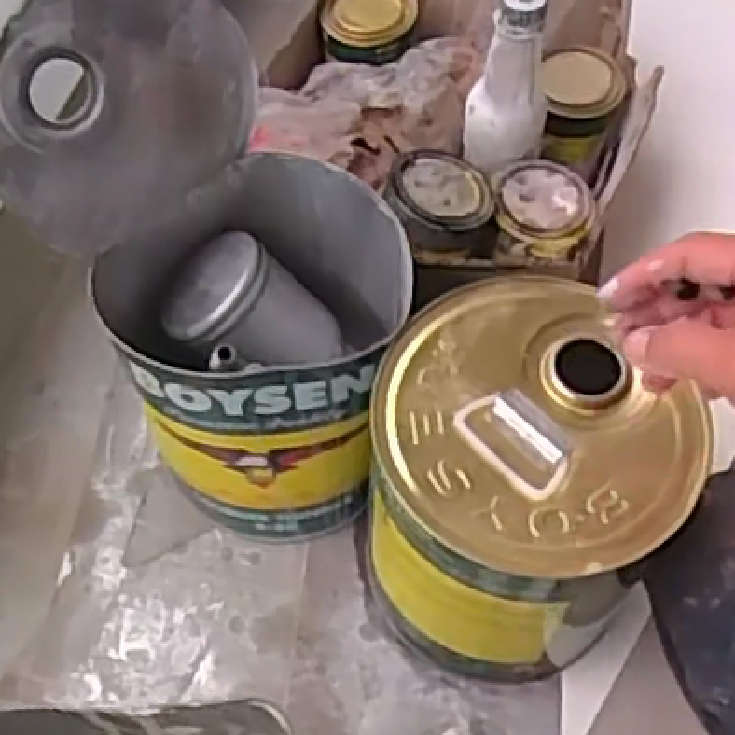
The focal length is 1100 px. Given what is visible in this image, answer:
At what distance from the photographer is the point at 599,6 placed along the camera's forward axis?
2.813 feet

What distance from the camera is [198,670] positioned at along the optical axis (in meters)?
0.678

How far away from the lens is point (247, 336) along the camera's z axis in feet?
2.092

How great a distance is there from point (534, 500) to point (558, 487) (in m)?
0.013

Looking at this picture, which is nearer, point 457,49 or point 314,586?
point 314,586

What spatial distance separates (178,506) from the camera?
0.734 metres

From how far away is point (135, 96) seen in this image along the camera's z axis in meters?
0.559

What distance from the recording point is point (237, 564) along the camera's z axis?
715 millimetres

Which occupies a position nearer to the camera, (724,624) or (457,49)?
(724,624)

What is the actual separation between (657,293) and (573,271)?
23.1 centimetres

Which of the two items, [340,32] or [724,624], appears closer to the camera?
[724,624]

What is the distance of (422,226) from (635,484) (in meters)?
0.246

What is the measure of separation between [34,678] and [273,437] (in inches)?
8.87

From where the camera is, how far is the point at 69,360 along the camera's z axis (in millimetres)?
792

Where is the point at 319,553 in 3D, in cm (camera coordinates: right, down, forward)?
(-3.1, 12.1, 71.3)

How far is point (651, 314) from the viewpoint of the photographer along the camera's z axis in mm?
479

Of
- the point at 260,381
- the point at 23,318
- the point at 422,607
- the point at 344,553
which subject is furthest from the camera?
the point at 23,318

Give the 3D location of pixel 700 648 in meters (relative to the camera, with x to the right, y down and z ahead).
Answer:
(0.175, 0.148, 0.593)

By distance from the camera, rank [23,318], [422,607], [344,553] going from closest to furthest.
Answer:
[422,607] → [344,553] → [23,318]

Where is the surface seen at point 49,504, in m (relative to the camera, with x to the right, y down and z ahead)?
(-0.214, 0.092, 0.726)

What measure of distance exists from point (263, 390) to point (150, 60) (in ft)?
0.592

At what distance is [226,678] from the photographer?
0.672 metres

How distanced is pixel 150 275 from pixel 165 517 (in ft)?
0.600
